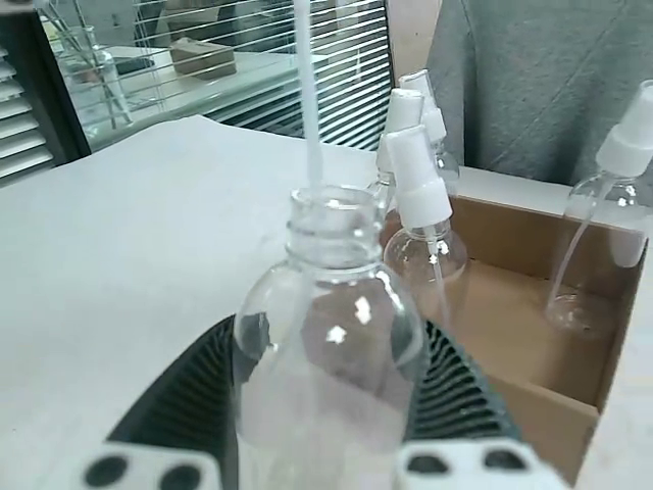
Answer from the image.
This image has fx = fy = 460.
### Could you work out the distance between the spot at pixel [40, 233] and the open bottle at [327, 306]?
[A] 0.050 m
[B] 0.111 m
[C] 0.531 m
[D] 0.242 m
C

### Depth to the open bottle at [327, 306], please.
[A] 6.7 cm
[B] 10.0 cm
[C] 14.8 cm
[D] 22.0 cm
B

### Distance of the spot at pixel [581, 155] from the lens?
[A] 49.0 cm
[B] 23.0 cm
A

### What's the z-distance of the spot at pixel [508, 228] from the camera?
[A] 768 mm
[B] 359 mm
B

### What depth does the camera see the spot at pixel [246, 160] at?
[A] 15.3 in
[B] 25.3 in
B

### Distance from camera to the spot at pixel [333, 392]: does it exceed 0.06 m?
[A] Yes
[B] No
A

